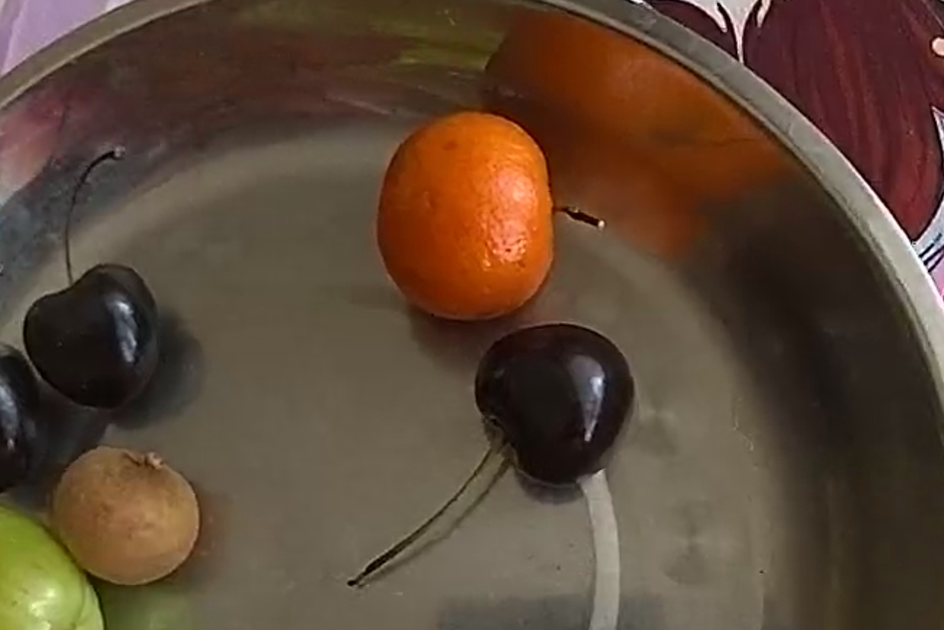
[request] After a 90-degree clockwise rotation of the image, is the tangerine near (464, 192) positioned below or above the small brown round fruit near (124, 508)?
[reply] below
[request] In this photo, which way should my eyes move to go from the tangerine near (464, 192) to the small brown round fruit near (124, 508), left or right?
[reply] left
